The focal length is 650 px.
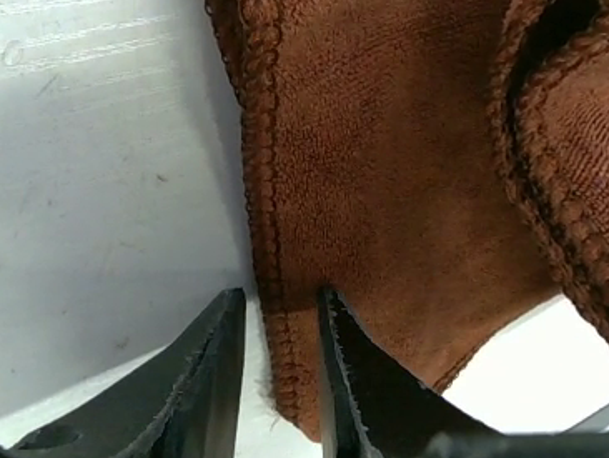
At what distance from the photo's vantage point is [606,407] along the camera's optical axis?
12.65 inches

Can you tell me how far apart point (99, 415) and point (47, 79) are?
0.178 feet

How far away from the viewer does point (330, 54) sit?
11.8 cm

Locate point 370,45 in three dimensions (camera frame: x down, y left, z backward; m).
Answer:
(-0.035, -0.013, -0.123)

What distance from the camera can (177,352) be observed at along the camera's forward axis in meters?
0.105

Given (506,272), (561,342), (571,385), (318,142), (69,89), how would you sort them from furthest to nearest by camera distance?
(571,385)
(561,342)
(506,272)
(318,142)
(69,89)

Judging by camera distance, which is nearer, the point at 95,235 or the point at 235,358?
the point at 95,235

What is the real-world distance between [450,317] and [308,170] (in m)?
0.076

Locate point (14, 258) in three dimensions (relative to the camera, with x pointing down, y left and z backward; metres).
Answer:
(0.005, 0.052, -0.118)

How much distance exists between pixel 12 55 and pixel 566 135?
95 mm

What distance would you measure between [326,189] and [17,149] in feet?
0.196

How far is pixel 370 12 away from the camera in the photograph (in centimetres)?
11.9

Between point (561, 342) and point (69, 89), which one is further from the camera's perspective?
point (561, 342)

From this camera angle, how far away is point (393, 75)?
0.427 ft

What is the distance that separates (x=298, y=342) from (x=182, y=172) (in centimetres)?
5.4

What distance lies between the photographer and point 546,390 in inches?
10.73

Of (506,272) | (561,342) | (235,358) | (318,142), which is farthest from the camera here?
(561,342)

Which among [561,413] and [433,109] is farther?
[561,413]

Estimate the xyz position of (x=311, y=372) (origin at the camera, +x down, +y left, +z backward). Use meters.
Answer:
(0.035, -0.002, -0.164)

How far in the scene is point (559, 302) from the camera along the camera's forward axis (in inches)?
9.24

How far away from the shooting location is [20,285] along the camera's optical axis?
121 millimetres

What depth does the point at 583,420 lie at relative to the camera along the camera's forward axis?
31.5cm

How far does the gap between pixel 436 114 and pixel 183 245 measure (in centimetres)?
6.2
